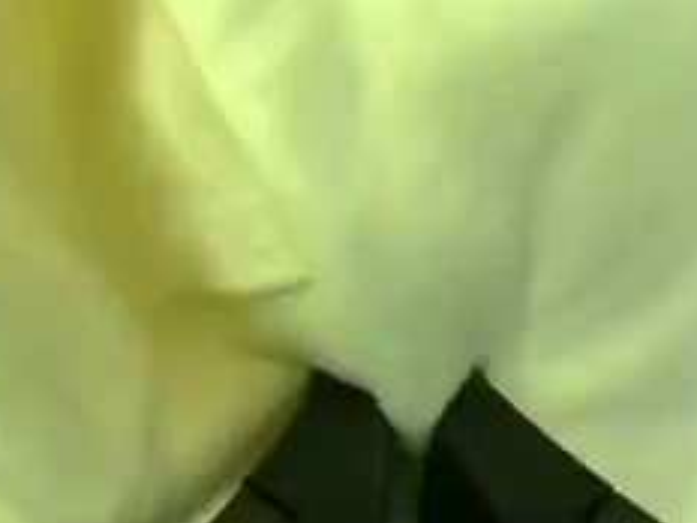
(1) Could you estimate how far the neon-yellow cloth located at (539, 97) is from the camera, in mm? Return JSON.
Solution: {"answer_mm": 118}
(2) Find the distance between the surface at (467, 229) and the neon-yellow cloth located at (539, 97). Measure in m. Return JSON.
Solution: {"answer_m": 0.020}
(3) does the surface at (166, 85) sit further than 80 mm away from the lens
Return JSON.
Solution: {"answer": true}
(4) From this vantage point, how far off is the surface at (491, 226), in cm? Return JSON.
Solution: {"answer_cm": 11.3}
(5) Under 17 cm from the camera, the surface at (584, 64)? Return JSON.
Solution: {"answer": true}
